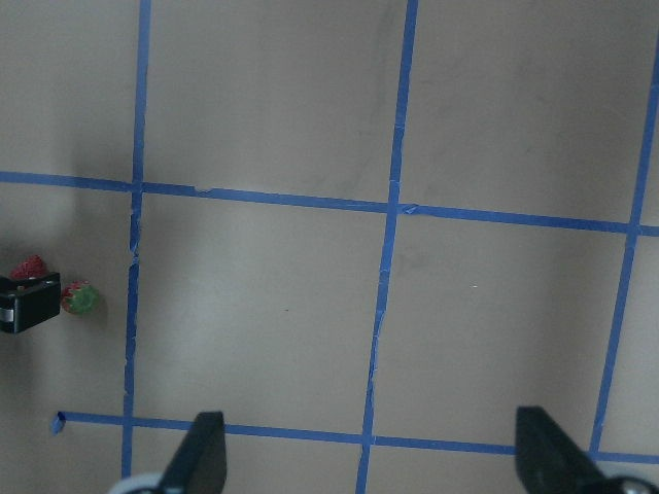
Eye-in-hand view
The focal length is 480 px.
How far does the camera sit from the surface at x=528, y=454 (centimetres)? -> About 13.6 cm
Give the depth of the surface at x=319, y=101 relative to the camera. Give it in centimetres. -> About 44.2 cm
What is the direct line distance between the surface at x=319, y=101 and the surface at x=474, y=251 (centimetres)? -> About 20.5 cm
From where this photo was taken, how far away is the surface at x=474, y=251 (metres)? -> About 0.462 m
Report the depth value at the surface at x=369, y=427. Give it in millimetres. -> About 486 mm
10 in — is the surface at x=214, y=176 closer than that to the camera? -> No
